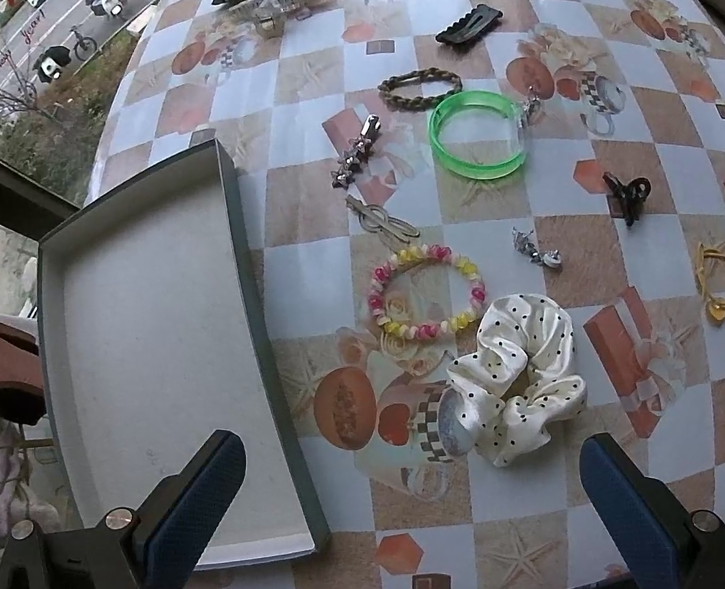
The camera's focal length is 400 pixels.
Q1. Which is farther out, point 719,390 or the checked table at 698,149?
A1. The checked table at 698,149

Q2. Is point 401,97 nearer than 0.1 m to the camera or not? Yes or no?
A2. No

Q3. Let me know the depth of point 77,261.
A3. Approximately 31.0 cm

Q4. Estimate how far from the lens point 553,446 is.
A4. Approximately 21.9 cm

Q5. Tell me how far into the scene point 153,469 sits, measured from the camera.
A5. Approximately 25.5 cm

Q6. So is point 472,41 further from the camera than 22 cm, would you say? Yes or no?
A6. Yes

